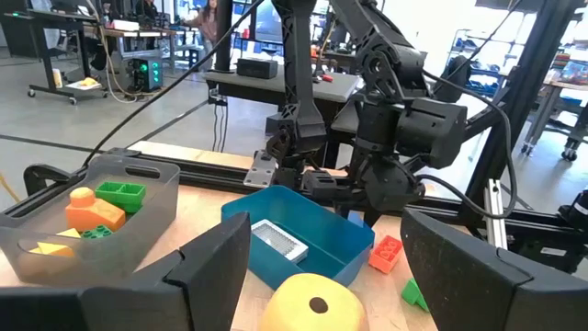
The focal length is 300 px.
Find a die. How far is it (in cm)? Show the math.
Position in the image: (308, 303)
Opposite edges: (268, 302), (360, 302)
Size in the image = 360 - 268 = 92 px
Physical size ~ 8.4 cm
Distance = focal length * physical size / size in the image = 300 * 8.4 / 92 = 27.4 cm
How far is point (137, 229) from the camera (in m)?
0.349
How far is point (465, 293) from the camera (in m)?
0.071
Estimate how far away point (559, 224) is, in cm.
59.0
